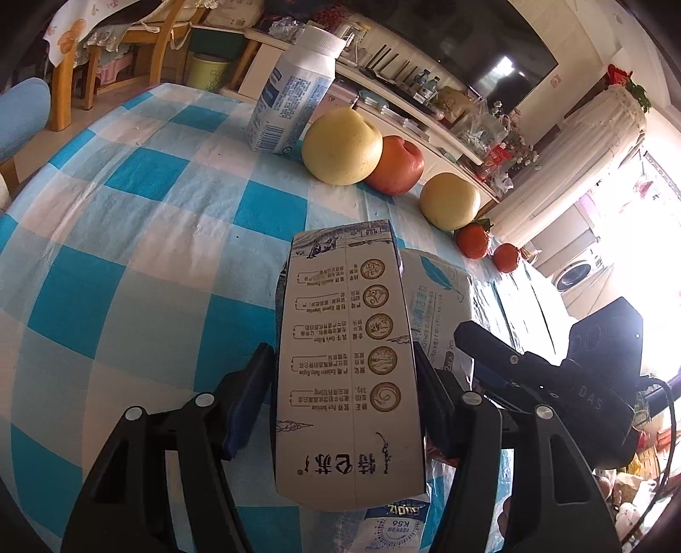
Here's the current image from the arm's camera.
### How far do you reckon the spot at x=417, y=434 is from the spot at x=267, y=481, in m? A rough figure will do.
Around 0.08 m.

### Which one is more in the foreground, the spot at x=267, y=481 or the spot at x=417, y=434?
Going with the spot at x=417, y=434.

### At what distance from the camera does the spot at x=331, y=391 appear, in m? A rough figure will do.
It's 0.09 m away.

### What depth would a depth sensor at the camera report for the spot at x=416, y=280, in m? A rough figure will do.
Approximately 0.17 m.

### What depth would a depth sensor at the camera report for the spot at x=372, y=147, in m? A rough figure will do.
0.22 m or so.

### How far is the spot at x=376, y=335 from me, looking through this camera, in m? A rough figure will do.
It's about 0.10 m away.

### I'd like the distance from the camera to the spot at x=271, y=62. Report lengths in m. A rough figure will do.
The spot at x=271, y=62 sits about 0.83 m away.

